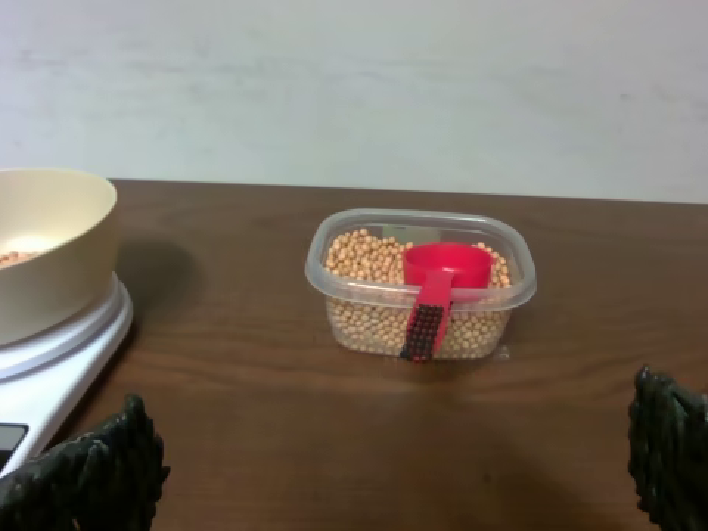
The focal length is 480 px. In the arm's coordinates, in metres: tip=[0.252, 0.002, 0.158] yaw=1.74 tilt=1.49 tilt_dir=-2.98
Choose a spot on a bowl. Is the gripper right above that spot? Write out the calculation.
Bowl: at (27, 211)
Going straight down, the gripper lands: below the image
Gap right in the image ≈ -0.274 m
Gap up in the image ≈ 0.276 m
Image right, in the arm's axes = (cos(yaw), sin(yaw)) = (cos(1.74), sin(1.74)) = (-0.168, 0.986)
Image up, in the arm's axes = (-sin(yaw), cos(yaw)) = (-0.986, -0.168)
Move = gap right × image right + gap up × image up = -0.274 × (-0.168, 0.986) + 0.276 × (-0.986, -0.168) = (-0.226, -0.317) m
Goal = tip + move = (0.252, 0.002) + (-0.226, -0.317) = (0.026, -0.315) m
Length of the move = √((-0.226)² + (-0.317)²) = 0.389 m
Lined up (within 0.02 m)? 0.389 ≥ 0.02, so no
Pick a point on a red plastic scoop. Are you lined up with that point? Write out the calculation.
Red plastic scoop: at (444, 266)
Going straight down, the gripper lands: below the image
Gap right in the image ≈ 0.051 m
Gap up in the image ≈ 0.239 m
Image right, in the arm's axes = (cos(yaw), sin(yaw)) = (cos(1.74), sin(1.74)) = (-0.168, 0.986)
Image up, in the arm's axes = (-sin(yaw), cos(yaw)) = (-0.986, -0.168)
Move = gap right × image right + gap up × image up = 0.051 × (-0.168, 0.986) + 0.239 × (-0.986, -0.168) = (-0.244, 0.010) m
Goal = tip + move = (0.252, 0.002) + (-0.244, 0.010) = (0.008, 0.012) m
Length of the move = √((-0.244)² + 0.010²) = 0.244 m
Lined up (within 0.02 m)? 0.244 ≥ 0.02, so no
